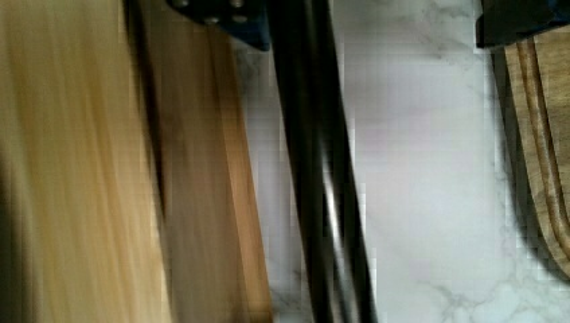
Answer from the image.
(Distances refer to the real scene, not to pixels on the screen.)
**Question:** Say how far point column 14, row 18 is from point column 428, row 54. Roughly is fine.
**Answer:** about 182 mm

**Question:** depth of point column 260, row 209
Roughly is fine.
**Answer:** about 226 mm

**Question:** Which is further into the scene, point column 14, row 18 or point column 428, row 54?
**Answer:** point column 428, row 54

**Question:** Camera distance of point column 336, row 295? Roughly is fine.
**Answer:** about 134 mm

**Question:** Could you estimate how far point column 426, row 125 is from the camera? Roughly is fine.
**Answer:** about 218 mm

